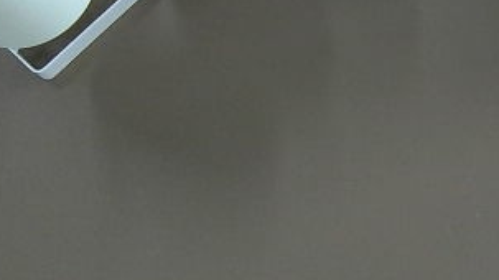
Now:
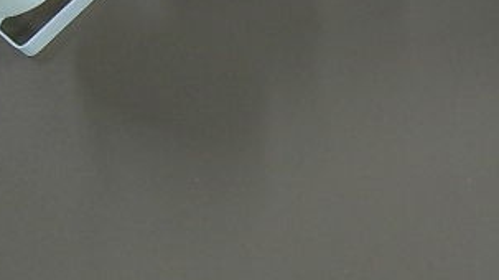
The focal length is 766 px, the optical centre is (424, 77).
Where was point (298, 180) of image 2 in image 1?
[309, 210]
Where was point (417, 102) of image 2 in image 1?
[428, 135]
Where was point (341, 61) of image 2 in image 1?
[354, 92]
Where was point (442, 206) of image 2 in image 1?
[450, 240]
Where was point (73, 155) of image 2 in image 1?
[87, 180]
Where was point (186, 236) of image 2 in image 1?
[197, 263]
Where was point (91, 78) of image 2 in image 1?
[107, 103]
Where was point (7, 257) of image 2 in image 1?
out of view
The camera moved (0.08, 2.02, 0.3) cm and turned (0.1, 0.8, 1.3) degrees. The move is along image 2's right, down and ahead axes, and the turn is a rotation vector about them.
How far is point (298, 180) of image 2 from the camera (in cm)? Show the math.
Same point in image 1: (309, 210)
Lens distortion: small
With the camera's turn undone = (309, 210) rotated by (-0.1, -0.8, -1.3) degrees = (301, 214)
Disparity in y = 214 − 180 = 34 px
Pixels from centre = 214 − 77 = 137 px
Depth = (focal length × move down − pixels from centre × move ahead) / disparity = (766 × 2.02 − 137 × 0.3) / 34 = (1547.32 − 41.1) / 34 = 1506.22 / 34 = 44.3 cm
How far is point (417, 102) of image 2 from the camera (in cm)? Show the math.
Same point in image 1: (428, 135)
Lens distortion: small
With the camera's turn undone = (428, 135) rotated by (-0.1, -0.8, -1.3) degrees = (419, 136)
Disparity in y = 136 − 102 = 34 px
Pixels from centre = 136 − 77 = 59 px
Depth = (focal length × move down − pixels from centre × move ahead) / disparity = (766 × 2.02 − 59 × 0.3) / 34 = (1547.32 − 17.7) / 34 = 1529.62 / 34 = 45.0 cm
